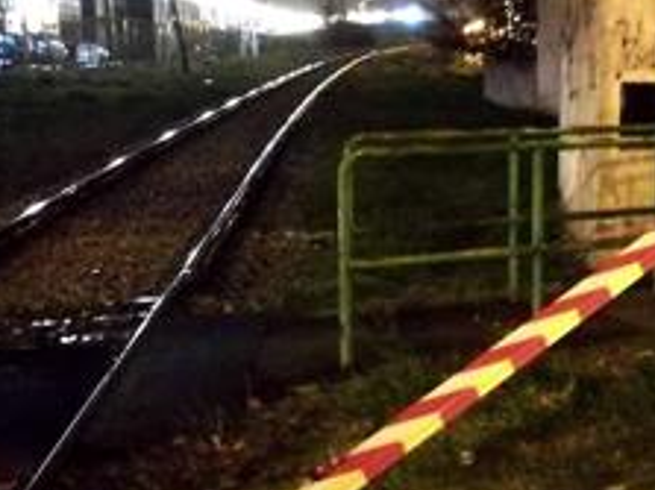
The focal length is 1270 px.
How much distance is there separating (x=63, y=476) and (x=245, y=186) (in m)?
9.54

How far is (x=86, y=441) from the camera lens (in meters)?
6.57

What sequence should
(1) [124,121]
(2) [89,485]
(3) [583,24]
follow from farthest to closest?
(1) [124,121], (3) [583,24], (2) [89,485]

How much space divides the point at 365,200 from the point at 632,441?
8.54 metres

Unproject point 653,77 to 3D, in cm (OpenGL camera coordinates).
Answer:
(248, 128, -943)

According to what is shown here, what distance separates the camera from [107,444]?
654 cm

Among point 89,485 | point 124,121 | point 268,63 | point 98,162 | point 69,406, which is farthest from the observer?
point 268,63

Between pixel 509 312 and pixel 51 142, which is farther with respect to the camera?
pixel 51 142

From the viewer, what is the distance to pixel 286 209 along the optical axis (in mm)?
14575

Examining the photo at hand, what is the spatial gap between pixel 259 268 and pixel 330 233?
164 cm

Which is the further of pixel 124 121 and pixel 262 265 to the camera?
pixel 124 121

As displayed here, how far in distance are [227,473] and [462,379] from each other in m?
2.11

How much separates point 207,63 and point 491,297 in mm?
55569

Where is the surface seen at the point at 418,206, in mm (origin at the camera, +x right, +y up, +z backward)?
(989, 414, -13645)

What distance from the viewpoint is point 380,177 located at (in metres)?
16.2

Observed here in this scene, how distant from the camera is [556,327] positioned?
4221mm

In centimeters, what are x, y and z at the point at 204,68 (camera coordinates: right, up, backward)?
(-525, 764, -5562)

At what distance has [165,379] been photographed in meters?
7.52

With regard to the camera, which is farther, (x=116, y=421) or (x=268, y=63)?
(x=268, y=63)

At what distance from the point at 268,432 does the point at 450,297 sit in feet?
8.83

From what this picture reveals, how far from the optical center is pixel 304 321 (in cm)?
855

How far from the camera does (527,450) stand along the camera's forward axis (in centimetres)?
583

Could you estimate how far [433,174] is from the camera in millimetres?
16620
